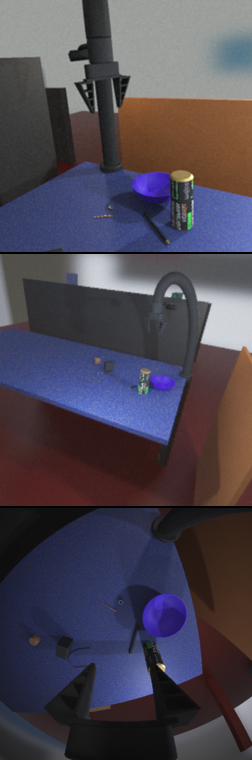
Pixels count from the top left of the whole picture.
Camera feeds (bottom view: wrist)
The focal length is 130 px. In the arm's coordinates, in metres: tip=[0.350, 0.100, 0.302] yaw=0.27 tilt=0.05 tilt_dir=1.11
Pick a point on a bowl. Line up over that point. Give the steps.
Bowl: at (164, 615)
Going straight down, the gripper lands at: (122, 606)
Offset right in the picture ≈ 0.137 m
Offset up in the picture ≈ -0.033 m
Picture right, in the arm's axes = (cos(yaw), sin(yaw)) = (cos(0.27), sin(0.27)) = (0.964, 0.267)
Picture up, in the arm's axes = (-sin(yaw), cos(yaw)) = (-0.267, 0.964)
Move = offset right × picture right + offset up × picture up = 0.137 × (0.964, 0.267) + (-0.033) × (-0.267, 0.964) = (0.141, 0.005) m
Goal = tip + move = (0.350, 0.100) + (0.141, 0.005) = (0.491, 0.105) m
Distance to move = √(0.141² + 0.005²) = 0.141 m
Lined up already (within 0.02 m)? 0.141 ≥ 0.02, so no
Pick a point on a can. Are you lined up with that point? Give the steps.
Can: at (152, 655)
Going straight down, the gripper lands at: (122, 606)
Offset right in the picture ≈ 0.086 m
Offset up in the picture ≈ -0.130 m
Picture right, in the arm's axes = (cos(yaw), sin(yaw)) = (cos(0.27), sin(0.27)) = (0.964, 0.267)
Picture up, in the arm's axes = (-sin(yaw), cos(yaw)) = (-0.267, 0.964)
Move = offset right × picture right + offset up × picture up = 0.086 × (0.964, 0.267) + (-0.130) × (-0.267, 0.964) = (0.118, -0.102) m
Goal = tip + move = (0.350, 0.100) + (0.118, -0.102) = (0.468, -0.002) m
Distance to move = √(0.118² + (-0.102)²) = 0.156 m
Lined up (within 0.02 m)? 0.156 ≥ 0.02, so no
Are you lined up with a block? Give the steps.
Block: at (63, 647)
Going straight down, the gripper lands at: (122, 606)
Offset right in the picture ≈ -0.200 m
Offset up in the picture ≈ -0.110 m
Picture right, in the arm's axes = (cos(yaw), sin(yaw)) = (cos(0.27), sin(0.27)) = (0.964, 0.267)
Picture up, in the arm's axes = (-sin(yaw), cos(yaw)) = (-0.267, 0.964)
Move = offset right × picture right + offset up × picture up = -0.200 × (0.964, 0.267) + (-0.110) × (-0.267, 0.964) = (-0.163, -0.159) m
Goal = tip + move = (0.350, 0.100) + (-0.163, -0.159) = (0.187, -0.059) m
Distance to move = √((-0.163)² + (-0.159)²) = 0.228 m
Lined up (within 0.02 m)? 0.228 ≥ 0.02, so no
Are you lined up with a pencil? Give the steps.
Pencil: at (134, 639)
Going straight down, the gripper lands at: (122, 606)
Offset right in the picture ≈ 0.035 m
Offset up in the picture ≈ -0.116 m
Picture right, in the arm's axes = (cos(yaw), sin(yaw)) = (cos(0.27), sin(0.27)) = (0.964, 0.267)
Picture up, in the arm's axes = (-sin(yaw), cos(yaw)) = (-0.267, 0.964)
Move = offset right × picture right + offset up × picture up = 0.035 × (0.964, 0.267) + (-0.116) × (-0.267, 0.964) = (0.065, -0.102) m
Goal = tip + move = (0.350, 0.100) + (0.065, -0.102) = (0.415, -0.002) m
Distance to move = √(0.065² + (-0.102)²) = 0.121 m
Lined up (within 0.02 m)? 0.121 ≥ 0.02, so no
